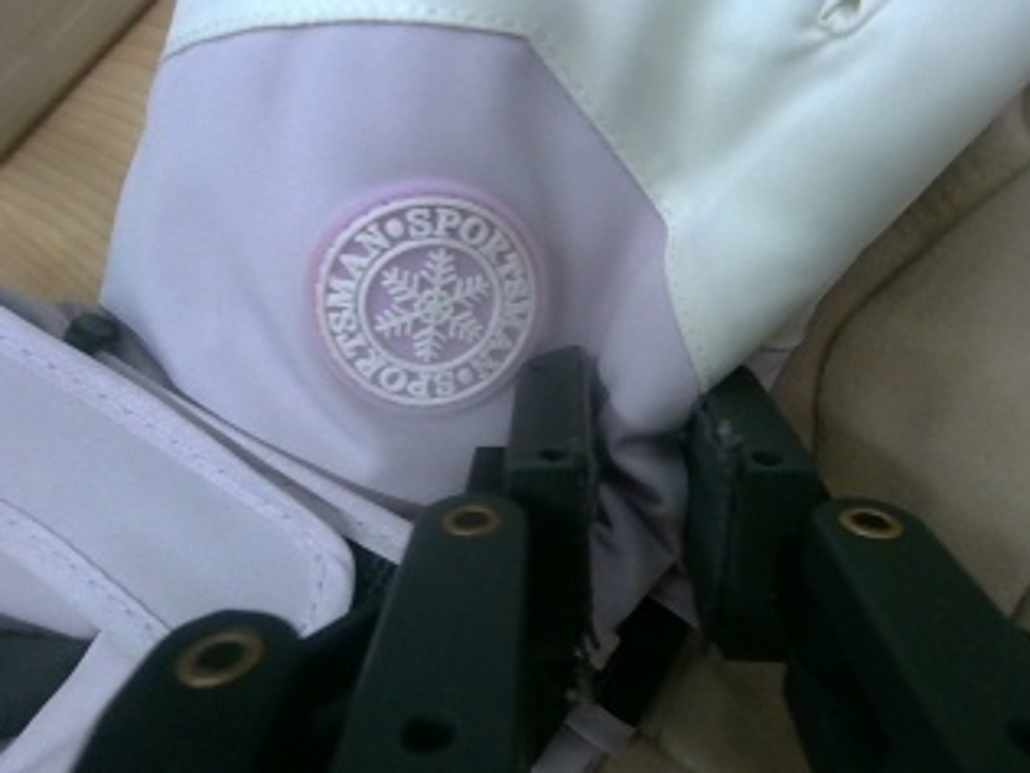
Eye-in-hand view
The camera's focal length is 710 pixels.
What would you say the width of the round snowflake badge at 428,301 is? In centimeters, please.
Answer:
Around 2.7 cm
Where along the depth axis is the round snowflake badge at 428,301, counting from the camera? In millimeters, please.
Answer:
Around 89 mm
